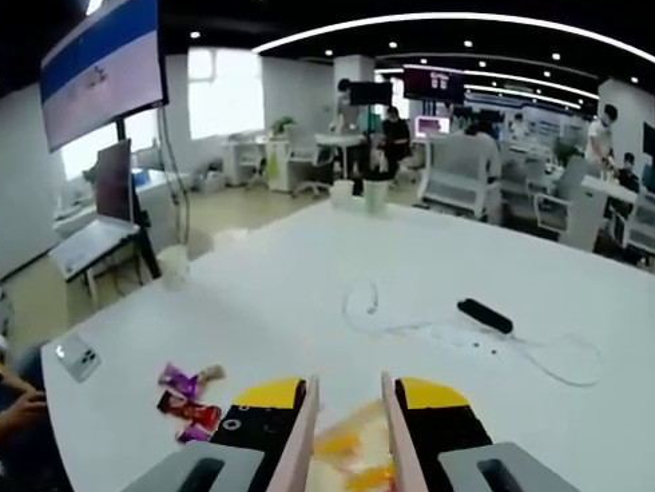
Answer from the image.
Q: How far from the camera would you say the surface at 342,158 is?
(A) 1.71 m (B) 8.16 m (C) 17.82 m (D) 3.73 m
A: D
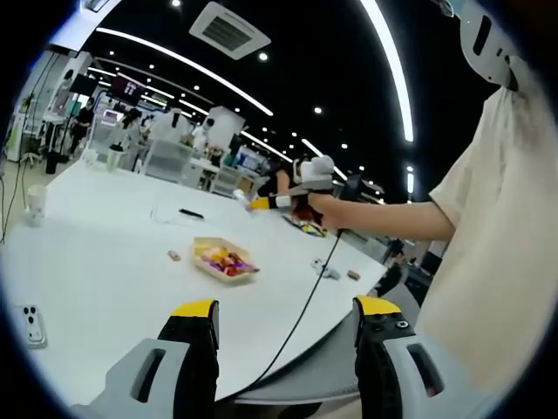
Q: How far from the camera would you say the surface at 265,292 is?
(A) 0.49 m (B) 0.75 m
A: A
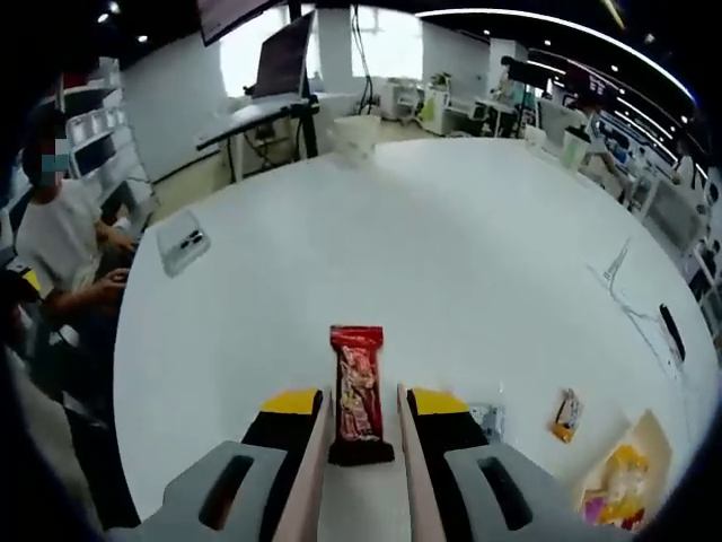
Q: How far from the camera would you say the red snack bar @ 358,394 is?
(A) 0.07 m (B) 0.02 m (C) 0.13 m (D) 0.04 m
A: C
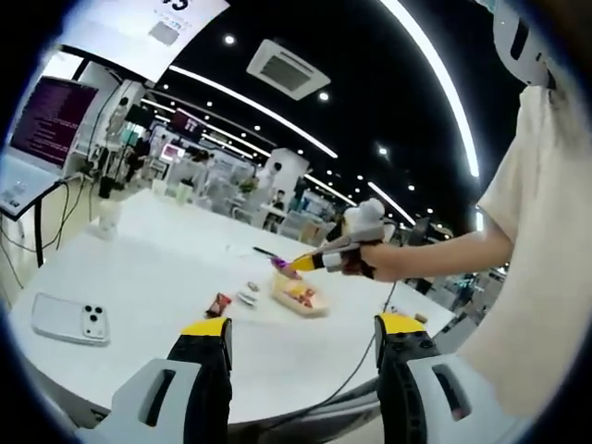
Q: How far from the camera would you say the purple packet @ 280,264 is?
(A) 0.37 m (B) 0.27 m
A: A
